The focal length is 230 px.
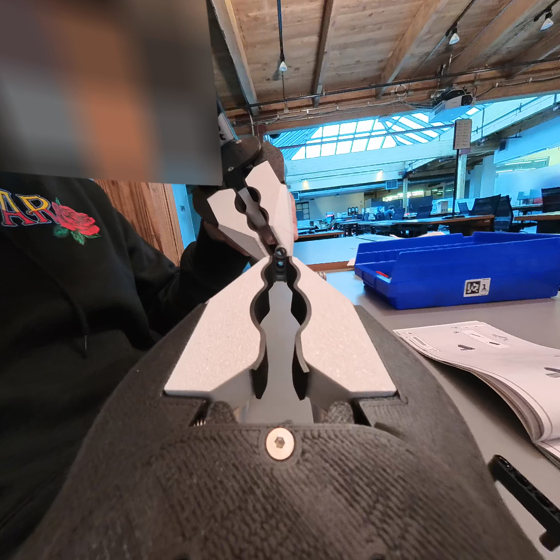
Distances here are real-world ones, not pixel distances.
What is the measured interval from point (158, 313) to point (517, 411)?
0.415 meters

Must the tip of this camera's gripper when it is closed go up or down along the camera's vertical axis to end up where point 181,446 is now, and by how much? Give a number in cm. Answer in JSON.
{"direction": "down", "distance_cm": 4.9}

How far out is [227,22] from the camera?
259.9 centimetres

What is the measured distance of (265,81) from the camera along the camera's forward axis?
4121 millimetres

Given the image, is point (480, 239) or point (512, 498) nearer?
point (512, 498)

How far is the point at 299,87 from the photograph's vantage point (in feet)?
14.427

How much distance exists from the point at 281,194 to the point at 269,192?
11mm

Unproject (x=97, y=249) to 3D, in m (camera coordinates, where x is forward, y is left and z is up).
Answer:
(0.276, 0.214, 0.036)

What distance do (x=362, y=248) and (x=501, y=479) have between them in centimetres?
50.4

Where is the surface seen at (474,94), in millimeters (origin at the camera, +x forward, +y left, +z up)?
(4423, -3659, 3495)

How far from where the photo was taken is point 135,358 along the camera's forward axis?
26.6 cm

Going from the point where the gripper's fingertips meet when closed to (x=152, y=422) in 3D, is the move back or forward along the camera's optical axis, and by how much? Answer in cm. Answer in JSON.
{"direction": "back", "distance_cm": 9.6}

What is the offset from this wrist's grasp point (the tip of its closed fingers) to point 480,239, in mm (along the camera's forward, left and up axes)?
(394, -466, 80)

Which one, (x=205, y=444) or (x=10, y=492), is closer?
(x=205, y=444)

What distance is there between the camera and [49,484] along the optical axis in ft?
0.495

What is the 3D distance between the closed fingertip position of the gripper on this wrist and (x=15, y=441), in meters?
0.214

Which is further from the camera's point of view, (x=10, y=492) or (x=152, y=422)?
(x=10, y=492)

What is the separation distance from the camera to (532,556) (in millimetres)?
40

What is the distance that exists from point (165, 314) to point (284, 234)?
0.284 m

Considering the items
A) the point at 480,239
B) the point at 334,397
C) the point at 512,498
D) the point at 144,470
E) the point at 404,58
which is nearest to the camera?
the point at 144,470

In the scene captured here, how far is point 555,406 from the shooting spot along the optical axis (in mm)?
158

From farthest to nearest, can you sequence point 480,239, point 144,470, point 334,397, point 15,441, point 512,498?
1. point 480,239
2. point 15,441
3. point 512,498
4. point 334,397
5. point 144,470

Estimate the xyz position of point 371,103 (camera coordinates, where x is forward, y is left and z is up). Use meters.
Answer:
(4.602, -1.785, 3.465)

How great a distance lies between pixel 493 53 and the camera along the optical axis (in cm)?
399.1

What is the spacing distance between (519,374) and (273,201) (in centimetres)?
23.6

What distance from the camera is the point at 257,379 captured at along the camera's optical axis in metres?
0.073

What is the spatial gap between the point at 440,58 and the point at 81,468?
6195 mm
